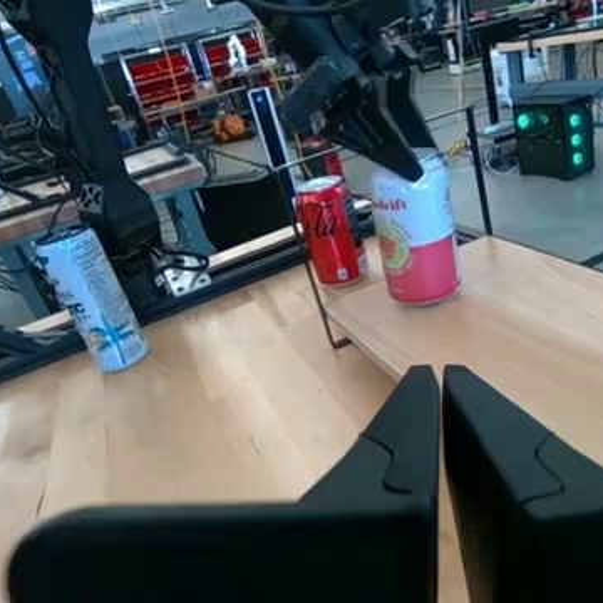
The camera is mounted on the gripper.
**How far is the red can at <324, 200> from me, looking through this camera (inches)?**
24 in.

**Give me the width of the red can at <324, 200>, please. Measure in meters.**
0.05 m.

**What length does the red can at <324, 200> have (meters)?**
0.13 m.

